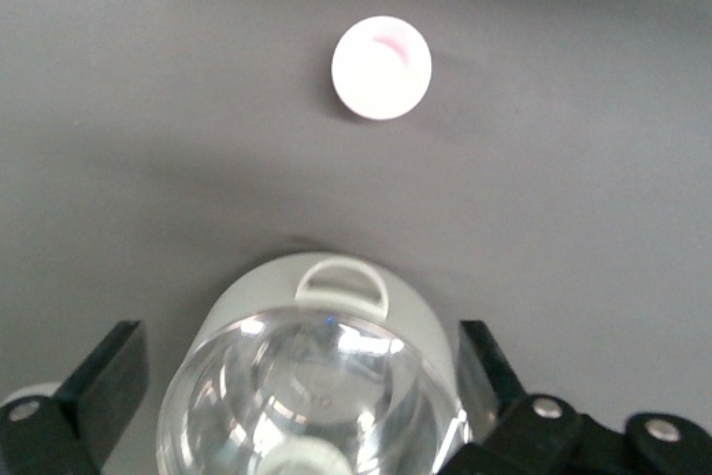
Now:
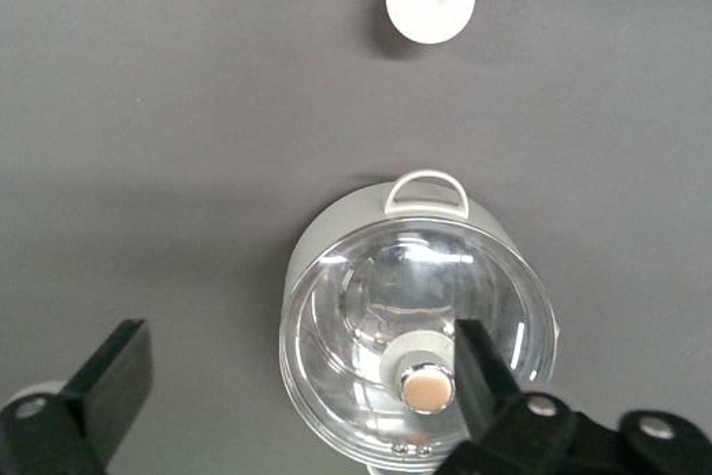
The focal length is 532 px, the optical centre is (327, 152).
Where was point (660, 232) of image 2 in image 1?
[619, 352]
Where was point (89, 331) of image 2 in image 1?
out of view
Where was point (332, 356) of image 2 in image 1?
[236, 427]
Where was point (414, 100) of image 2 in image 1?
[364, 167]
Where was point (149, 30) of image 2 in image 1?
[96, 52]
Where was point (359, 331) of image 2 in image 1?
[270, 407]
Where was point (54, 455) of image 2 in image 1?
on the gripper
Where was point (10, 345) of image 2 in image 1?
out of view
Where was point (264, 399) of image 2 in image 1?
hidden
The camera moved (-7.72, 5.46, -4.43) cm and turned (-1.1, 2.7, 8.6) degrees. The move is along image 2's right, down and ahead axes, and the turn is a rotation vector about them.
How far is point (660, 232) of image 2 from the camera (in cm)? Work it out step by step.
In image 1: (619, 352)
Lens distortion: small
Corrected for the turn = (619, 352) rotated by (1.1, -2.7, -8.6) degrees = (610, 293)
Parallax in y = 293 − 232 = 61 px
Pixels from centre = 293 − 152 = 141 px
Depth = (focal length × move down − pixels from centre × move ahead) ÷ parallax = (532 × 5.46 − 141 × (-4.43)) ÷ 61 = (2904.72 − (-624.63)) ÷ 61 = 3529.35 ÷ 61 = 57.9 cm
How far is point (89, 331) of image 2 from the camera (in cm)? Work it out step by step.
In image 1: out of view, so can't triangulate
Depth ≈ 60.1 cm
